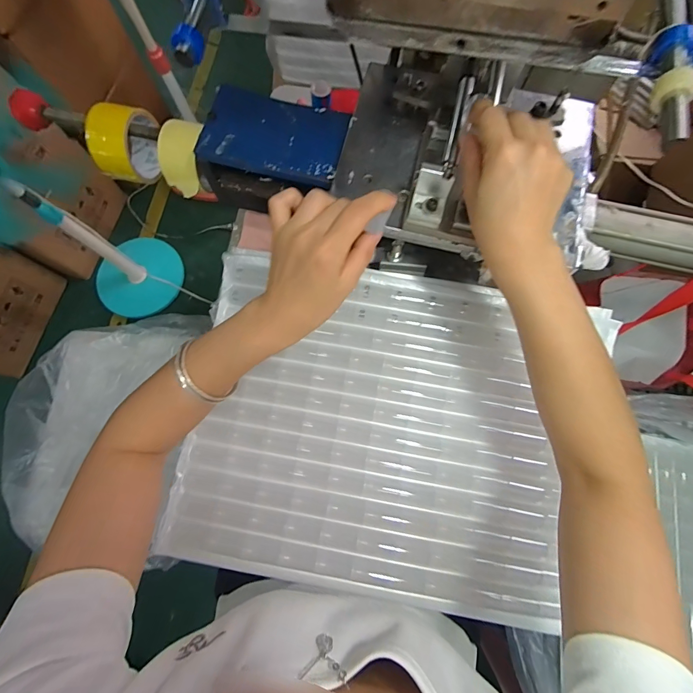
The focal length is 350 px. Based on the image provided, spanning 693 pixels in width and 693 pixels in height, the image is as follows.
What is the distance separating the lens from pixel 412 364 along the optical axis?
0.403m

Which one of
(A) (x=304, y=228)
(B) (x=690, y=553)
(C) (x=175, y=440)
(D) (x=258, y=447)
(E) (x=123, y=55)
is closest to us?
(A) (x=304, y=228)

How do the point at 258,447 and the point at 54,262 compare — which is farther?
the point at 54,262

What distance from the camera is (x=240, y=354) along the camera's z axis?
28.5cm

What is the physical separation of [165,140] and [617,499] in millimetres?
583

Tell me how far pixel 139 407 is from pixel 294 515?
0.190 metres

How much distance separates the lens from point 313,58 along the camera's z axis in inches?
36.45

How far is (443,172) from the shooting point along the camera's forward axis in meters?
0.306

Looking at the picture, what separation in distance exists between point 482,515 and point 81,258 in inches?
52.59

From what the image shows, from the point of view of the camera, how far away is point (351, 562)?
1.189 ft

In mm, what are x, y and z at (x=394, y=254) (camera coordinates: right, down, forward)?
(56, -106, 404)

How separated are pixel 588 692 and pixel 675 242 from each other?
1.413 ft

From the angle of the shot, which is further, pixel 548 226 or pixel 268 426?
pixel 268 426

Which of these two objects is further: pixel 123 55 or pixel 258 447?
pixel 123 55

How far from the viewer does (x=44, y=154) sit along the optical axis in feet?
3.018

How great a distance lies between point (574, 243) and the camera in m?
0.347

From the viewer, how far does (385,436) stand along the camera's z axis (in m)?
0.385

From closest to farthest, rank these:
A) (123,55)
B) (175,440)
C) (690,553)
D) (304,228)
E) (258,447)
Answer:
(304,228) < (175,440) < (258,447) < (690,553) < (123,55)

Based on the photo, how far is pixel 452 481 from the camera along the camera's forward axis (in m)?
0.379

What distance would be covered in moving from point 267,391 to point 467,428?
22.7cm

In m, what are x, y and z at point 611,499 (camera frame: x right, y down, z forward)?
(0.181, 0.105, 0.239)

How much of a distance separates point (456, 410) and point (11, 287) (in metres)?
1.258

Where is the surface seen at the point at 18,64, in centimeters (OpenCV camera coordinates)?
(-76.8, -66.1, 82.1)
